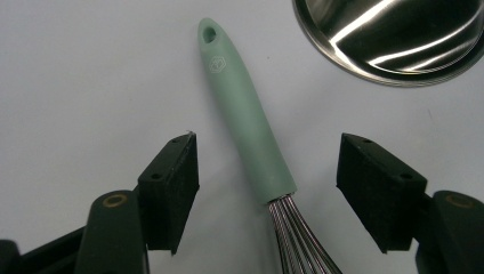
I'm about to grab the mint-green handle. How wide is it? -> 21mm, roughly.
How far would I have to move to get from the whisk at [305, 257] to the mint-green handle at [227, 73] in a straight line? -> 110mm
